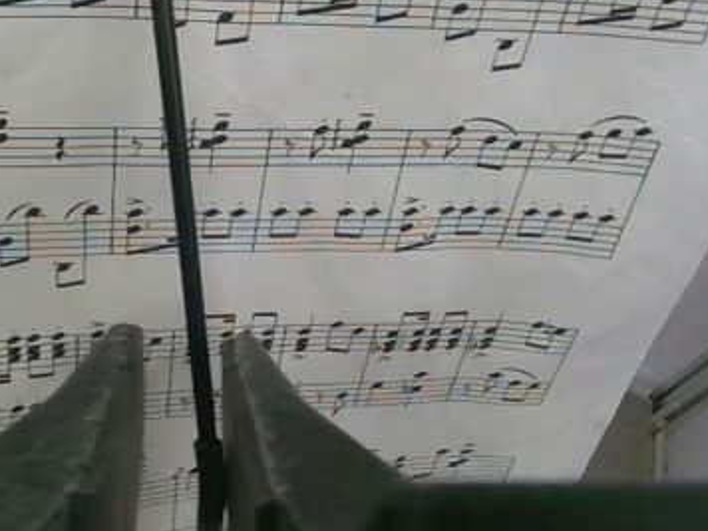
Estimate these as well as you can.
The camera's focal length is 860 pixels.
The 3D distance between the spot at x=221, y=150 and the spot at x=46, y=158 comes to 0.028 metres.
Seen from the camera, the spot at x=221, y=150 lies at a depth of 0.139 metres.
The straight-line distance between the spot at x=42, y=237 and the spot at x=10, y=474 is 0.068 metres.
